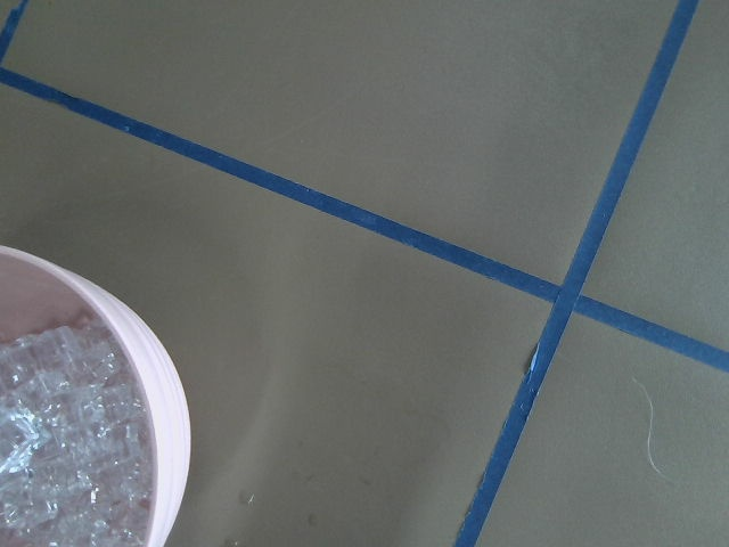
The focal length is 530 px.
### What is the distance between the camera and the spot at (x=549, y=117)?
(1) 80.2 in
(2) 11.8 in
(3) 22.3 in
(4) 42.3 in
2

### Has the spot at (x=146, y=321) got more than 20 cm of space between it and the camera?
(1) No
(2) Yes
2

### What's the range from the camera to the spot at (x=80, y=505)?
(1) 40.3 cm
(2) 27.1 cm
2

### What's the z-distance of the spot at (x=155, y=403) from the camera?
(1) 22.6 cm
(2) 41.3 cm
1

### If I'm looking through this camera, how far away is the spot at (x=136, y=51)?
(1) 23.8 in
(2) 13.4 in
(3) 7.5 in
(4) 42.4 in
2

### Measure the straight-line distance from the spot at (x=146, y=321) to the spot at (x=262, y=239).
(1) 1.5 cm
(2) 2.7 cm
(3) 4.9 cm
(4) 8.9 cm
4

